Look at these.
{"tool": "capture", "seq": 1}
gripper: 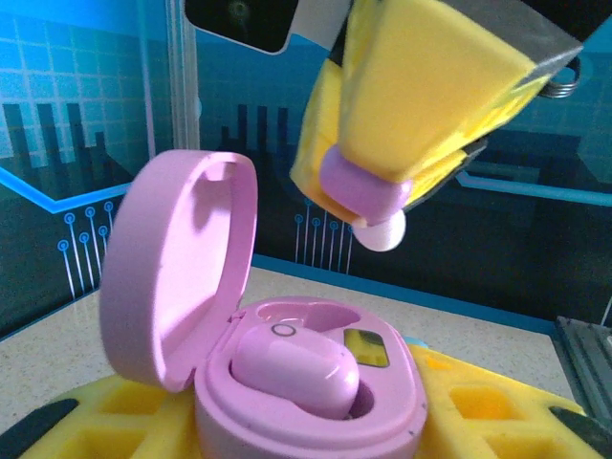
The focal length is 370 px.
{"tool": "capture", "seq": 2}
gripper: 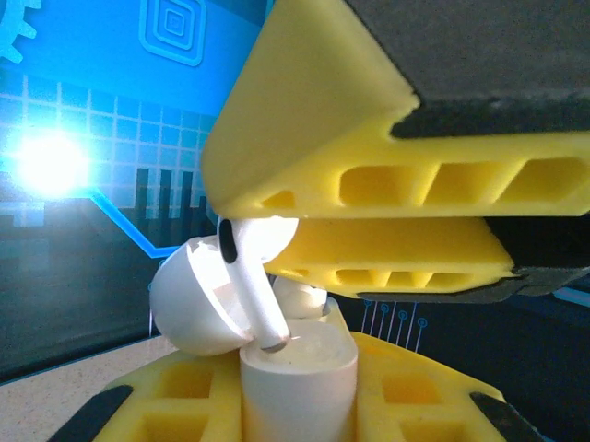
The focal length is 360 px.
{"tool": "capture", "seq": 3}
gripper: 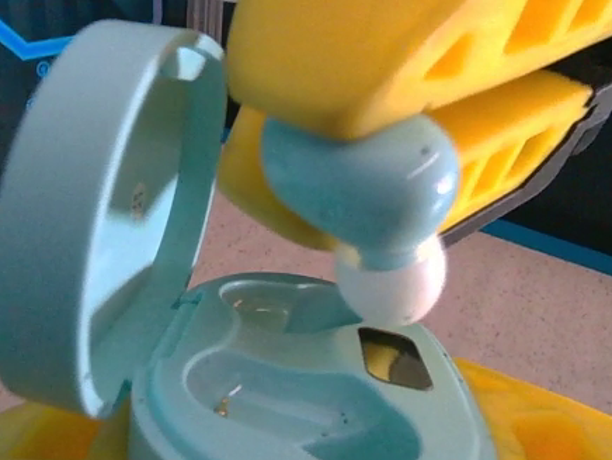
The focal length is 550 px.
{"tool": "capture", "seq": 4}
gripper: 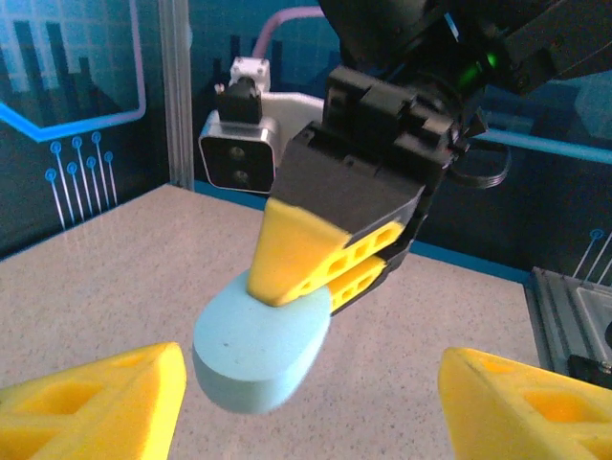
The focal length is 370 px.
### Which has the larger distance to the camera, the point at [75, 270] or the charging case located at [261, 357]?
The point at [75, 270].

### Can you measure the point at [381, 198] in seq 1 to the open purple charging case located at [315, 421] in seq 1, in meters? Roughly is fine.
0.04 meters.

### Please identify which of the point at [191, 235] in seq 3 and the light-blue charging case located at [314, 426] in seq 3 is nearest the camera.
The light-blue charging case located at [314, 426] in seq 3.

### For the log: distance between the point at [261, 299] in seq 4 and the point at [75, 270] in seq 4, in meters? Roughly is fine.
0.48 meters.

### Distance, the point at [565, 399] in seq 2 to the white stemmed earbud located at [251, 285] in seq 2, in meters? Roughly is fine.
0.64 meters.

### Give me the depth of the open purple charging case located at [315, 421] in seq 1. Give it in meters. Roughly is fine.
0.05 meters.

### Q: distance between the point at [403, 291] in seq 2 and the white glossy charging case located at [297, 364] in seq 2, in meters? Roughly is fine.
0.04 meters.

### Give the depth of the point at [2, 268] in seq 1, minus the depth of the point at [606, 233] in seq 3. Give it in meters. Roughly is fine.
-0.15 meters.

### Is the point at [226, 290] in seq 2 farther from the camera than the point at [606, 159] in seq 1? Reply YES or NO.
NO.

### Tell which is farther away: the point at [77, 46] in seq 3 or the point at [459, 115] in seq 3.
The point at [459, 115] in seq 3.

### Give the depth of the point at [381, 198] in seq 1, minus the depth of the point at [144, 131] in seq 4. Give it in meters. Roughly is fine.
-0.65 meters.

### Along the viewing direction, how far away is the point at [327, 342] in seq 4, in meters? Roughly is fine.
0.44 meters.

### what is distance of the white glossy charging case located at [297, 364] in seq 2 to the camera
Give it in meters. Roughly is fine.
0.06 meters.

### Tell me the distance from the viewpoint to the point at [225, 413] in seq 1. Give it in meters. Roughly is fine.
0.05 meters.

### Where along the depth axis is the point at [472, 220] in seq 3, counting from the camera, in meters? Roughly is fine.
0.09 meters.

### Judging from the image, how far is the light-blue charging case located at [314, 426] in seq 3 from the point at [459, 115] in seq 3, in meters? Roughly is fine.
0.04 meters.

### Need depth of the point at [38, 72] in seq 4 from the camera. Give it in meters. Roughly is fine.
0.52 meters.

